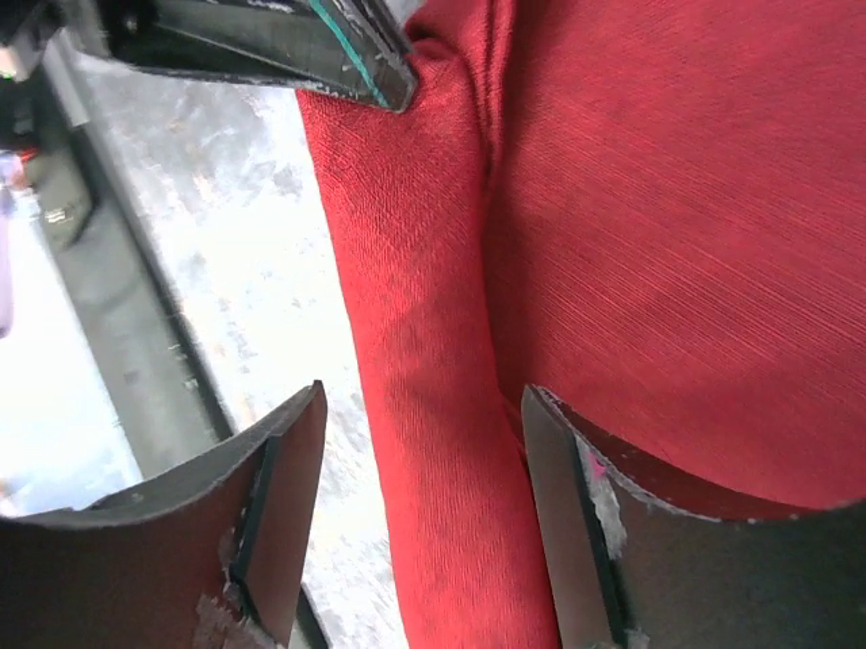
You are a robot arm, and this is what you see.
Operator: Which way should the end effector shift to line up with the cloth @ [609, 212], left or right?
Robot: Right
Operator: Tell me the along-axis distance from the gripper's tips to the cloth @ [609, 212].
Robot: 1.6 in
